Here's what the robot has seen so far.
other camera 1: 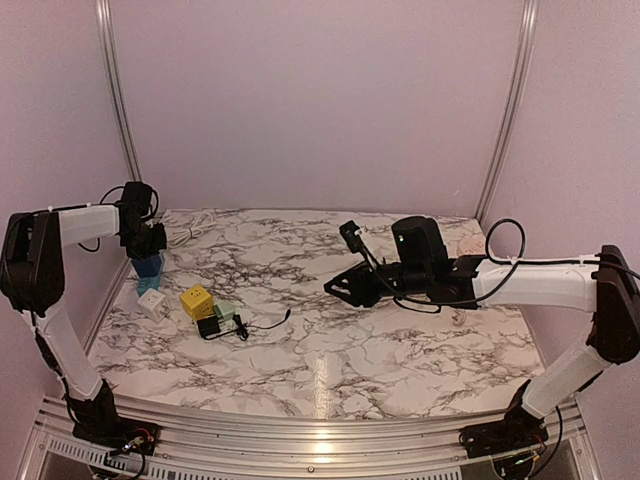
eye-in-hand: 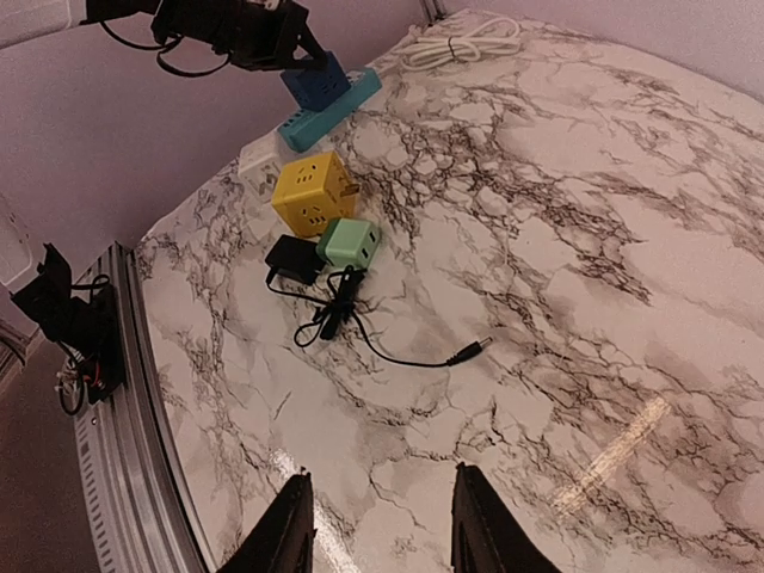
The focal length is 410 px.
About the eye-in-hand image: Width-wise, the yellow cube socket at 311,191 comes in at 8.0 centimeters.
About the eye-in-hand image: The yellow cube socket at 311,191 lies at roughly 36.4 centimeters from the camera.
